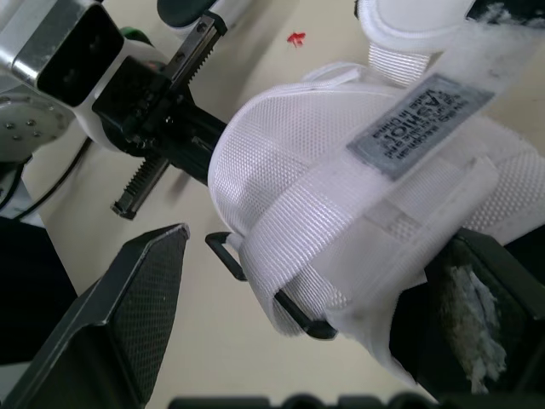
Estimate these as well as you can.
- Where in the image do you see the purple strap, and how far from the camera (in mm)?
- The camera can't see the purple strap from here.
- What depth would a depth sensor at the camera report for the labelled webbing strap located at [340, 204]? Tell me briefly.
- Estimated at 80 mm.
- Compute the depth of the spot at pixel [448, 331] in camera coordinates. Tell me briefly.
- Close to 79 mm.
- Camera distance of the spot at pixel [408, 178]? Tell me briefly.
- 80 mm.
